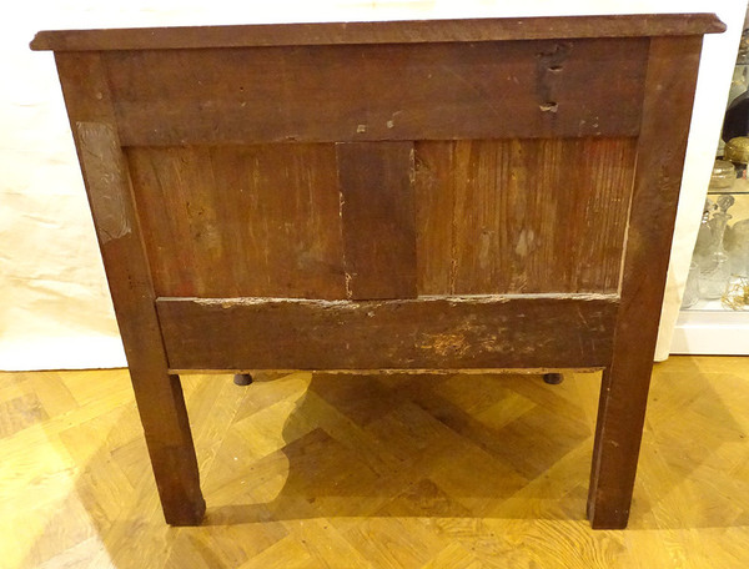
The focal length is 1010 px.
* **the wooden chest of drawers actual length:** 0.81 m
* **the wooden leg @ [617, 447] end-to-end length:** 0.24 m
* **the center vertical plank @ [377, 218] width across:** 0.10 m
